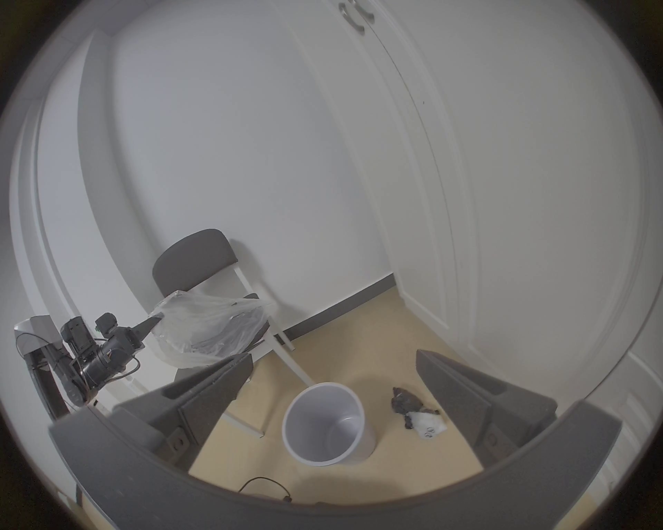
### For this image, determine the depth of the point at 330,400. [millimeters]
479 millimeters

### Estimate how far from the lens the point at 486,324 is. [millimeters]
345 millimeters

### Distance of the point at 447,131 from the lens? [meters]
0.226 meters

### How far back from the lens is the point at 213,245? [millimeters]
685 millimeters

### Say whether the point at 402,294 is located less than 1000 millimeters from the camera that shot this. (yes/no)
yes

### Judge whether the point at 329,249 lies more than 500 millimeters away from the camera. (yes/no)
yes

